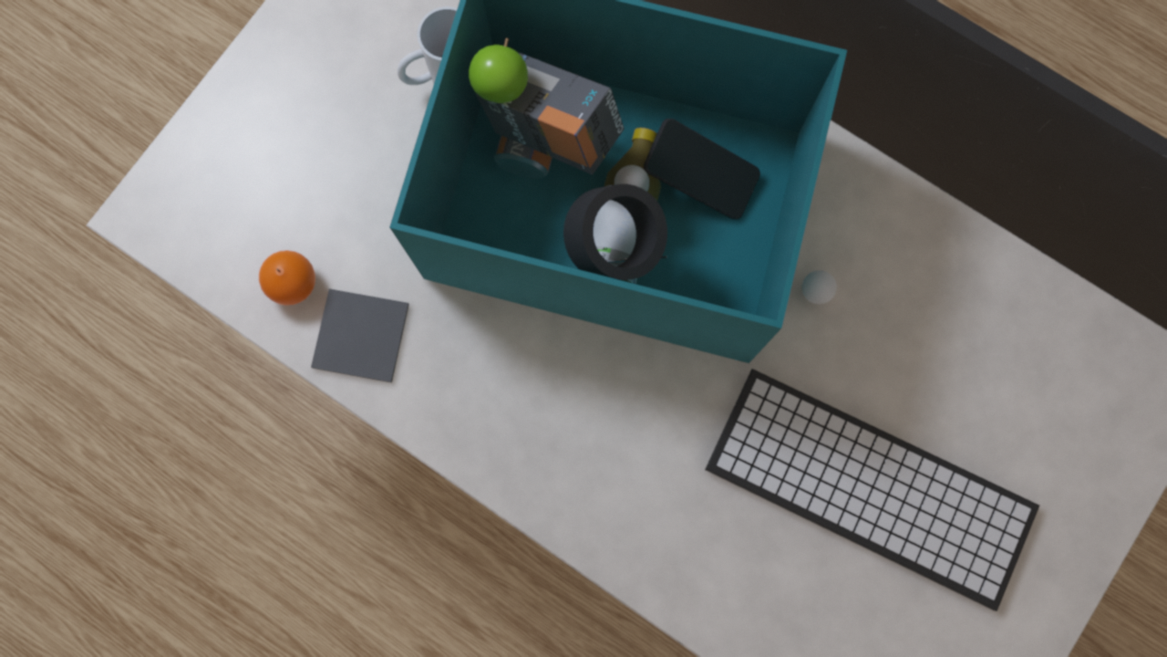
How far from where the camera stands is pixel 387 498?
197.0 cm

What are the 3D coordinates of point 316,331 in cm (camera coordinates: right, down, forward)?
(-31.7, 0.4, 126.1)

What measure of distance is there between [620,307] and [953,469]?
430 mm

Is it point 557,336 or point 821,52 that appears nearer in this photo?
point 821,52

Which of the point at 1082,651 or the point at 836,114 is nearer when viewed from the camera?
the point at 836,114

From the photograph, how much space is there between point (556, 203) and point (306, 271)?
12.02 inches

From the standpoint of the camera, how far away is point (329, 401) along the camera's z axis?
2.00 metres

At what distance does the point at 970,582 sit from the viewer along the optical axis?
1.18m

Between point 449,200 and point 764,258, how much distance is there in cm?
38.4

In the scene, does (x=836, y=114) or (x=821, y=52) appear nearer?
(x=821, y=52)

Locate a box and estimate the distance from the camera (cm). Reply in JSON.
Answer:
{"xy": [559, 116], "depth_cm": 112.2}

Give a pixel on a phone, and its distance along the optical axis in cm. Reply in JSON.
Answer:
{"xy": [701, 169], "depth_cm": 124.4}

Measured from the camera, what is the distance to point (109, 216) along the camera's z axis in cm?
129.0

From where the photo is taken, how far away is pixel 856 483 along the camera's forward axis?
3.965 feet

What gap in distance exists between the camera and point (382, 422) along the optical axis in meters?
1.24

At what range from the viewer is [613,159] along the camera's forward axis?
4.250 feet

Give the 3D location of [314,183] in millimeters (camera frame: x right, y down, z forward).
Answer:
(-328, -177, 1296)

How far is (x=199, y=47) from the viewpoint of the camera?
2142 mm

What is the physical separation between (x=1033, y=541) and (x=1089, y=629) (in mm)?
867
